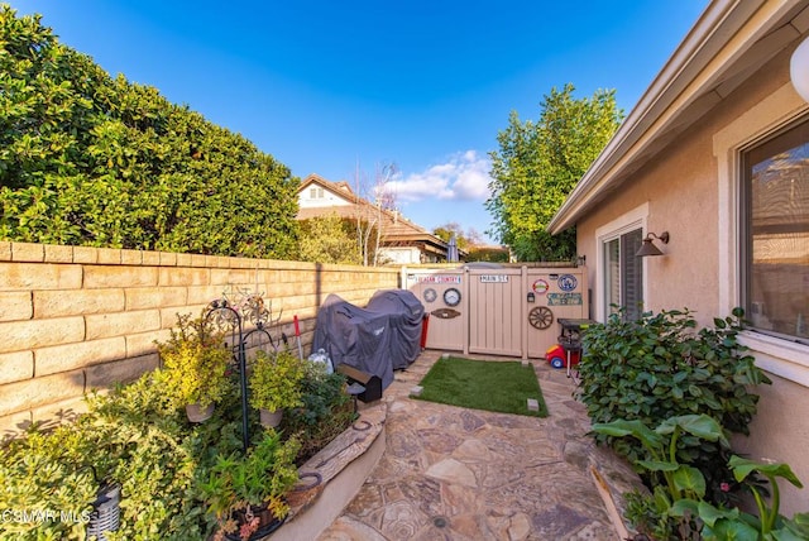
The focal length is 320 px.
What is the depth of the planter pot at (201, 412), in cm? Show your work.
Opposite edges: (185, 410), (214, 410)
Physical span ≈ 18.4 cm
Apparent span = 214 - 185 = 29 px
Distance from the camera = focal length * physical span / apparent span = 320 * 18.4 / 29 = 203.0 cm
